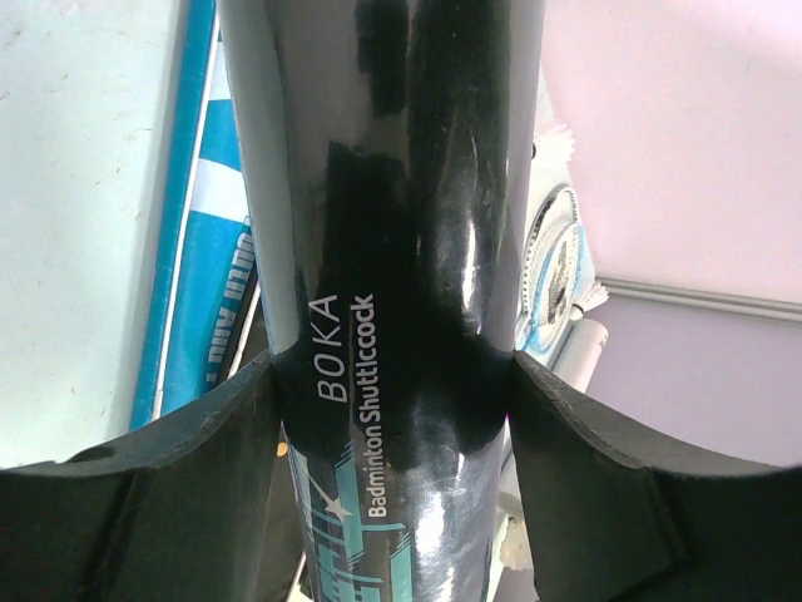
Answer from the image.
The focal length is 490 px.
Input: What's the distance to the tube located at (401, 251) from the camera position?
1) 0.096 m
2) 0.038 m
3) 0.060 m
Output: 1) 0.096 m
Input: left/right distance from the fingertips to the tube located at (401, 251)
Answer in metres.
Output: 0.001 m right.
